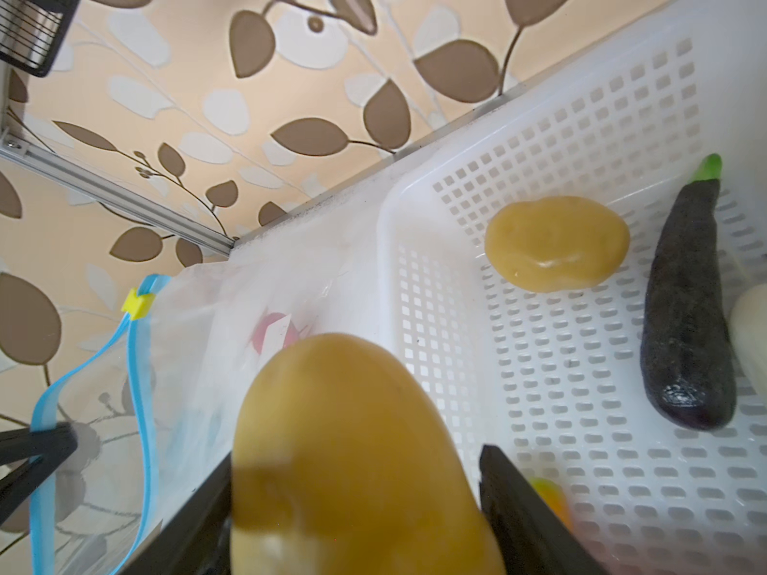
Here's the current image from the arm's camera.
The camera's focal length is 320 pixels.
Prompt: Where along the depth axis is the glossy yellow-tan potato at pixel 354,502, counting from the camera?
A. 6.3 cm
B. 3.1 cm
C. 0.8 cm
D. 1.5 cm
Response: A

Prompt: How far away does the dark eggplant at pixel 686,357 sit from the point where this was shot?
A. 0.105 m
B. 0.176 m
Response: B

